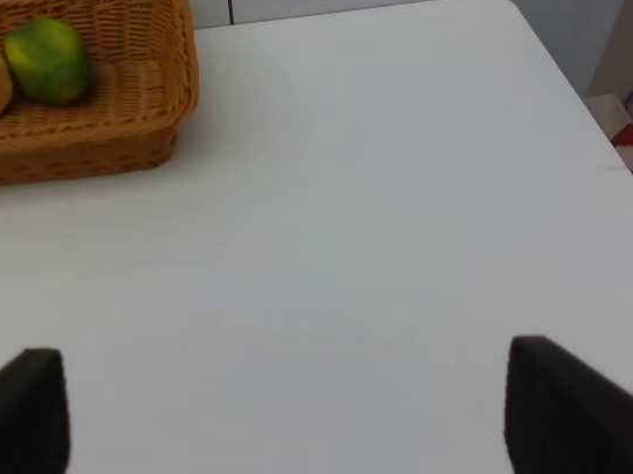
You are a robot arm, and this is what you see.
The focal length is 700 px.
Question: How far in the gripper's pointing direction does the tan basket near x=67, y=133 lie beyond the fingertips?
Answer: Roughly 36.0cm ahead of the tips.

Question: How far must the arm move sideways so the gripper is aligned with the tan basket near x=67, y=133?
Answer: 13.4cm to the left.

